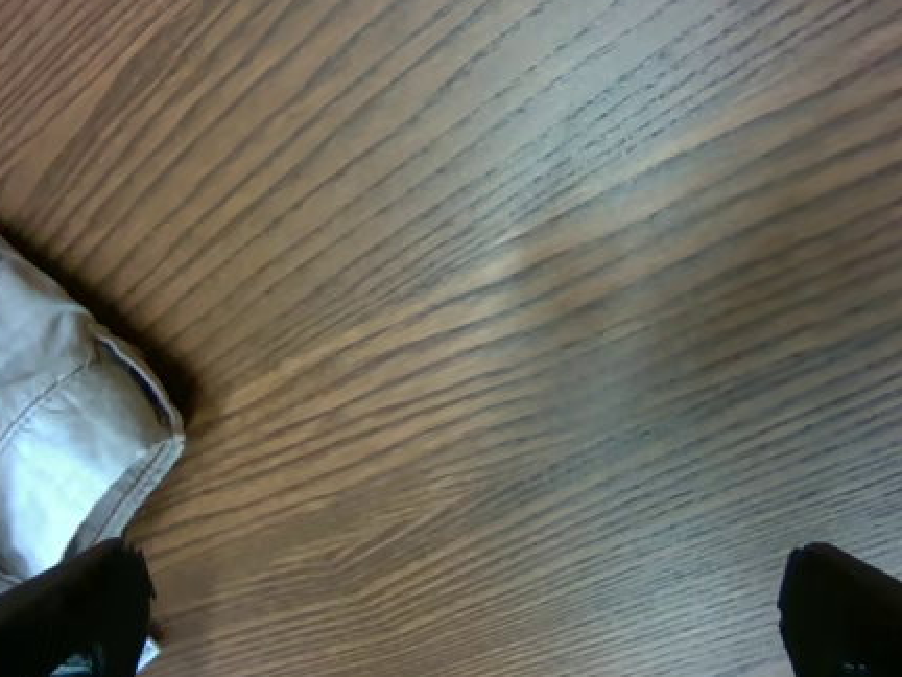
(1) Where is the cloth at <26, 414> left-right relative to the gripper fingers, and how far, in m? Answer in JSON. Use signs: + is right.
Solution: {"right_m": -0.144}
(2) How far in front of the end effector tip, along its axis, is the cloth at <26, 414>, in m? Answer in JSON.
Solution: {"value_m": 0.116}
